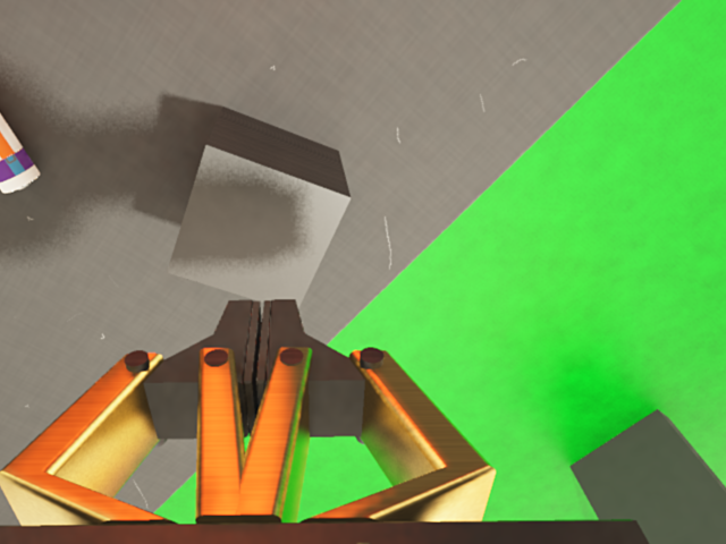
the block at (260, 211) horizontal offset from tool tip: 0.004 metres to the left.
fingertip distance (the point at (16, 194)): 0.134 metres.
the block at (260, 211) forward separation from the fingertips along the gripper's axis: 0.046 metres.
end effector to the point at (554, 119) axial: 0.094 metres.
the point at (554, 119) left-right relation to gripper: Right.
